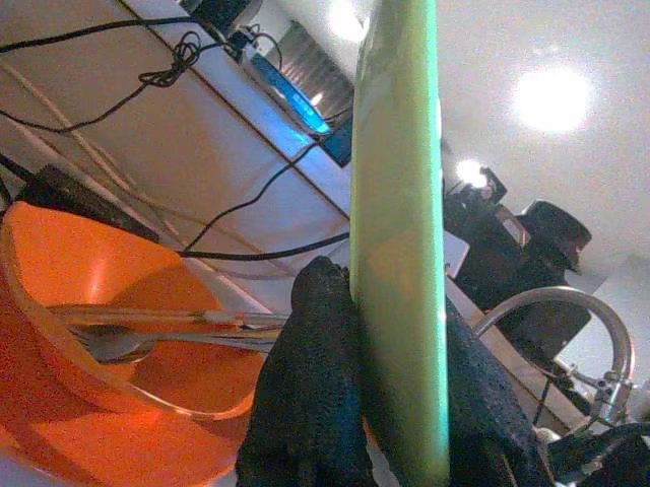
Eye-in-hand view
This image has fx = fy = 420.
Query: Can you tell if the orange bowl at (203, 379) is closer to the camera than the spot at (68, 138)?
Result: Yes.
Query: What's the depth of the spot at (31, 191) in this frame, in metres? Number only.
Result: 0.376
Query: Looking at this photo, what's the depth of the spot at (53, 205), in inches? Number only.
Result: 15.1
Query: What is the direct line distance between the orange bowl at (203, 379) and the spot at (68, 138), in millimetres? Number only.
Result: 295
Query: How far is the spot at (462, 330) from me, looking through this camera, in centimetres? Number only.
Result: 6.8
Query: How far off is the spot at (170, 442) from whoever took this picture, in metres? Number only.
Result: 0.272
